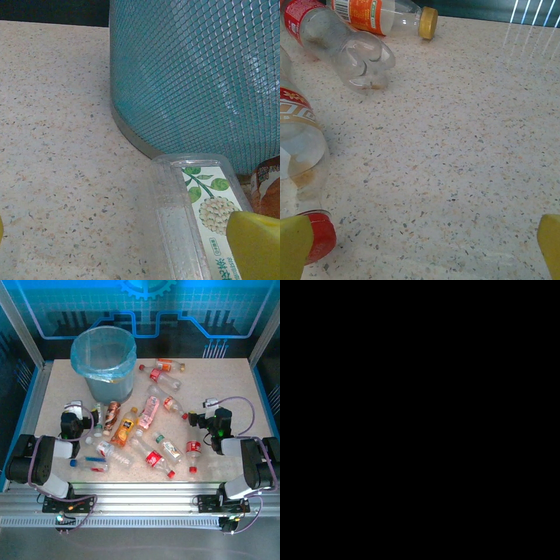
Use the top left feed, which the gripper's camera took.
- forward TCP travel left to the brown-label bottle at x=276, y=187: 5.0 cm
